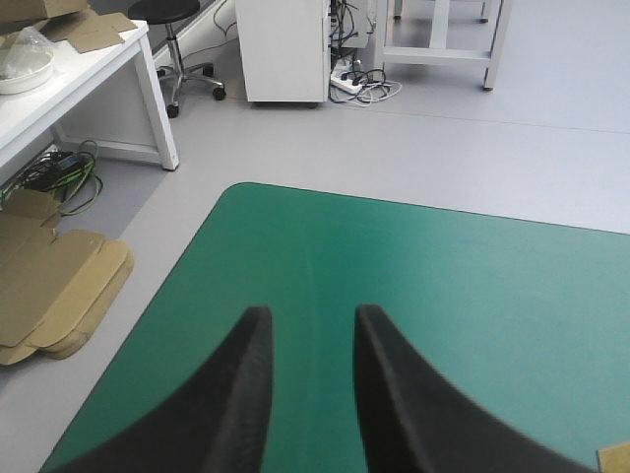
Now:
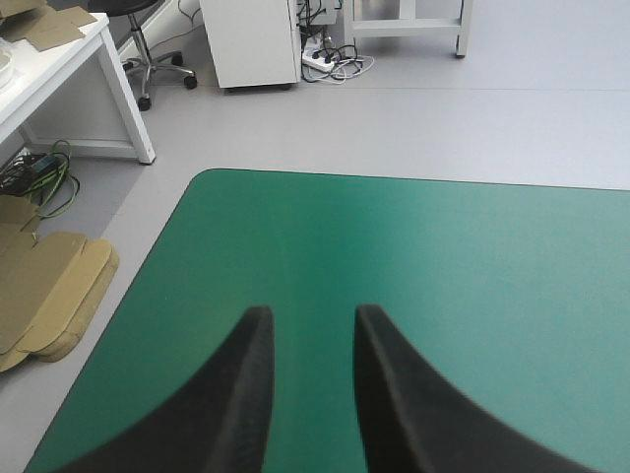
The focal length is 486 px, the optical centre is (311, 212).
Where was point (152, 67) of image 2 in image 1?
[183, 76]
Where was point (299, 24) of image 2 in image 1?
[331, 45]
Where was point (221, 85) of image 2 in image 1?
[250, 99]
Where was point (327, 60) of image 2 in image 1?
[354, 82]
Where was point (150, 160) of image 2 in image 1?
[173, 166]
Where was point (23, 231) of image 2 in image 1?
[43, 226]
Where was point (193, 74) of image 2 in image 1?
[222, 86]
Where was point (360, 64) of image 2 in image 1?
[387, 89]
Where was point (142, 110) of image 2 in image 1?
[170, 117]
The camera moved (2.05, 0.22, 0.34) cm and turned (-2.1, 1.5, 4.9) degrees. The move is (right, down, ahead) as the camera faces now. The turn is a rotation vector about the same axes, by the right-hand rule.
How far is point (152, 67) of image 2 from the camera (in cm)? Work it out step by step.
Same point in image 1: (183, 76)
Lens distortion: small
Corrected for the turn = (183, 76) rotated by (2.1, -1.5, -4.9) degrees = (156, 68)
Disparity in x = 156 - 152 = 4 px, too small to triangulate
Depth by eye ≈ 269.4 cm
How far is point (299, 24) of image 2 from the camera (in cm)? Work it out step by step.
Same point in image 1: (331, 45)
Lens distortion: small
Corrected for the turn = (331, 45) rotated by (2.1, -1.5, -4.9) degrees = (303, 24)
Disparity in x = 303 - 299 = 4 px, too small to triangulate
Depth by eye ≈ 290.4 cm
